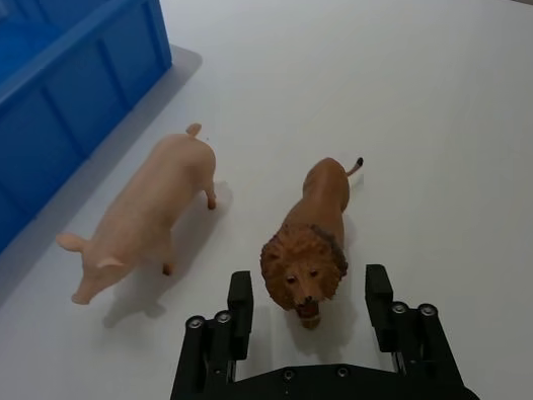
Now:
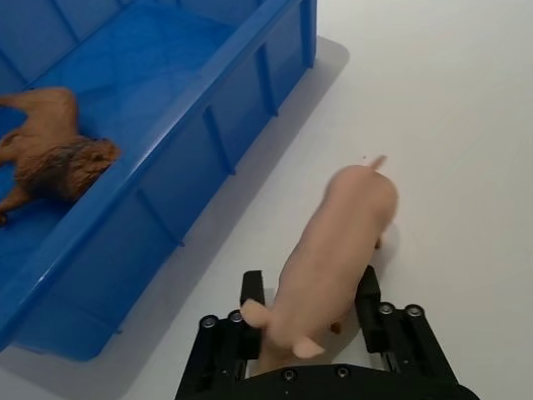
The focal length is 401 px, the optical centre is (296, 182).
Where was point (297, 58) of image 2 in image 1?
[150, 60]
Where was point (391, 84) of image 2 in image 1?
[236, 82]
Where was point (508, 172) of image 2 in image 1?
[323, 143]
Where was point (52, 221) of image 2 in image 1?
out of view
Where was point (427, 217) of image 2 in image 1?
[254, 180]
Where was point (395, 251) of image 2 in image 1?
[225, 208]
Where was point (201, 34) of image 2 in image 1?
hidden
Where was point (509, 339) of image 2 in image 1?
hidden
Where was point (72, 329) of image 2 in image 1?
out of view
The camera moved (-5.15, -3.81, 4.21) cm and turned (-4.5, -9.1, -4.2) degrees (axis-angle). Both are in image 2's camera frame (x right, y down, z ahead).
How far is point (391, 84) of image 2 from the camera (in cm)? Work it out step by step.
Match in image 1: (236, 82)
Lens distortion: small
Without the rotation = (236, 82) rotated by (4.5, 9.1, 4.2) degrees = (308, 47)
Shift in x = 308 - 391 = -83 px
Pixels from centre = 308 - 296 = 12 px
Depth = (focal length · move right - pixels from centre · move ahead) / shift = (401 · (-5.15) - 12 · 4.21) / (-83) = (-2065.15 - 50.52) / (-83) = -2115.67 / (-83) = 25.5 cm
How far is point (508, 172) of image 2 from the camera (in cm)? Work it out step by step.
Match in image 1: (323, 143)
Lens distortion: small
Without the rotation = (323, 143) rotated by (4.5, 9.1, 4.2) degrees = (393, 114)
Shift in x = 393 - 508 = -115 px
Pixels from centre = 393 - 296 = 97 px
Depth = (focal length · move right - pixels from centre · move ahead) / shift = (401 · (-5.15) - 97 · 4.21) / (-115) = (-2065.15 - 408.37) / (-115) = -2473.52 / (-115) = 21.5 cm
